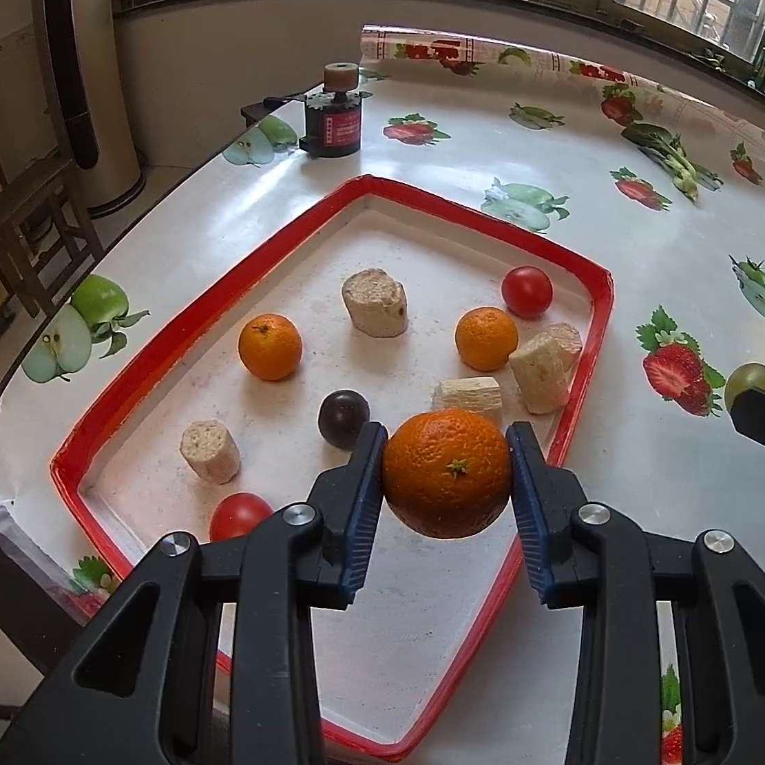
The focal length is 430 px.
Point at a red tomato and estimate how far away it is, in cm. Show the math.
Pixel: (525, 287)
Edges: (514, 268), (541, 314)
Span in pixels = √((541 - 514)² + (314 - 268)²) = 53 px
Actual span ≈ 3.3 cm
Distance = focal length × actual span / span in pixels = 430 × 3.3 / 53 = 26.8 cm
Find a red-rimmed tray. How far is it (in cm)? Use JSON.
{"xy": [139, 393], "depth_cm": 18.3}
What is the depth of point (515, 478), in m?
0.102
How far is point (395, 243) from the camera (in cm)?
30.5
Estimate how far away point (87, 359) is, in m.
0.197
